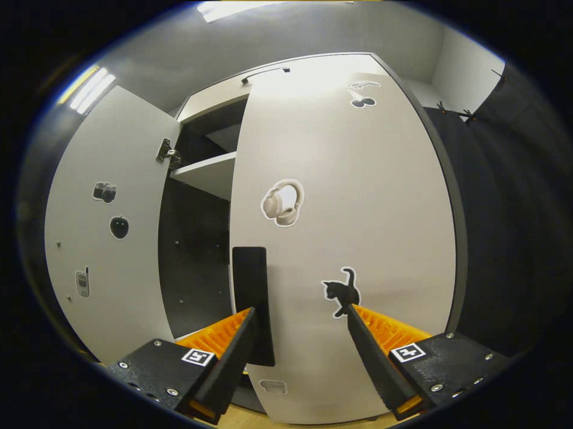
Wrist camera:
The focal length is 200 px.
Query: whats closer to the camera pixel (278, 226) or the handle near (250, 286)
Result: The handle near (250, 286).
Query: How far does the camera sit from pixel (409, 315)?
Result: 14.3cm.
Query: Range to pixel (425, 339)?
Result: 6.2cm.
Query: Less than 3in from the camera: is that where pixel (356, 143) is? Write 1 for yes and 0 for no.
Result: 0
